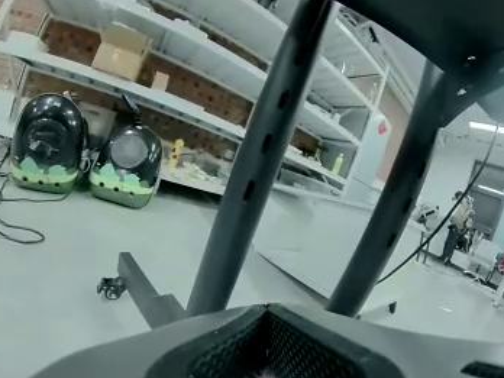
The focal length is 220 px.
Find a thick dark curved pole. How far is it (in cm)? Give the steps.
Position in the image: (273, 122)
Edges: (239, 148), (279, 163)
Size in pixels = sqrt((279 - 239)^2 + (163 - 148)^2) = 43 px
True size ≈ 4.6 cm
Distance from the camera = focal length * true size / size in pixels = 220 * 4.6 / 43 = 23.5 cm
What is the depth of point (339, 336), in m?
0.07
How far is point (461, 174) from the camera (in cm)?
375.4
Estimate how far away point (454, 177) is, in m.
3.86
